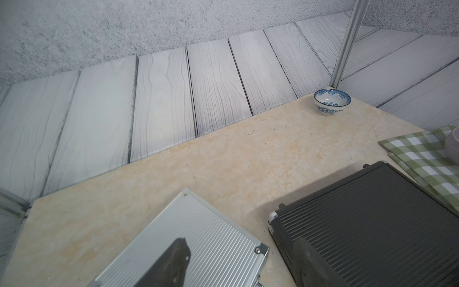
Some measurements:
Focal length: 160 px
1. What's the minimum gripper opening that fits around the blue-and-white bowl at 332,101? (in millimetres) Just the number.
118
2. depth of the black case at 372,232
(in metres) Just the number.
0.26
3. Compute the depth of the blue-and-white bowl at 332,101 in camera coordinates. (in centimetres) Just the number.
58
